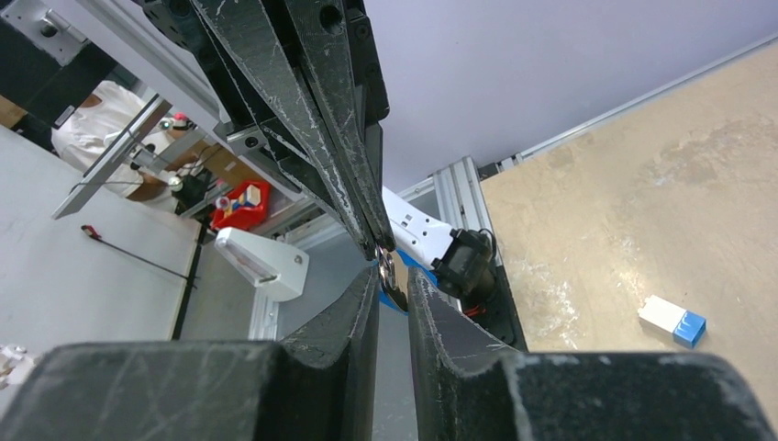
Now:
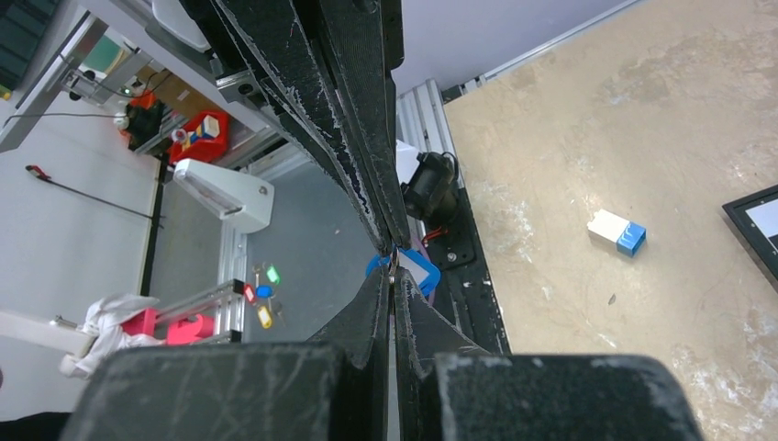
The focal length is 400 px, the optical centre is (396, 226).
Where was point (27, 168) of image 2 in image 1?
[82, 228]
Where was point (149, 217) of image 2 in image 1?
[184, 277]
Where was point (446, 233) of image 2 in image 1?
[484, 313]
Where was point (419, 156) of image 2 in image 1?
[453, 232]
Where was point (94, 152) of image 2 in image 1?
[143, 214]
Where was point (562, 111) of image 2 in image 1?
[603, 191]
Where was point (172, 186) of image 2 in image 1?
[210, 250]
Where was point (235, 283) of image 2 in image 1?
hidden
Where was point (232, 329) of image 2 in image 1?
hidden
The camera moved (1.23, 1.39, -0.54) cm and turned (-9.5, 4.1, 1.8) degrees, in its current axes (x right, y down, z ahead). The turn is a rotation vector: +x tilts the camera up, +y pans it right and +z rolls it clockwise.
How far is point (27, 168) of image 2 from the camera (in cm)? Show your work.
Match in image 1: (82, 228)
Lens distortion: small
Without the rotation = (82, 228) rotated by (9.5, -4.1, -1.8) degrees = (28, 170)
Disparity in y = 170 - 168 = 2 px, too small to triangulate
Depth ≈ 215.7 cm
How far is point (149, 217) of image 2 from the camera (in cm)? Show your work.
Match in image 1: (184, 277)
Lens distortion: small
Without the rotation = (184, 277) rotated by (9.5, -4.1, -1.8) degrees = (149, 218)
Disparity in y = 218 - 217 = 1 px, too small to triangulate
Depth ≈ 269.3 cm
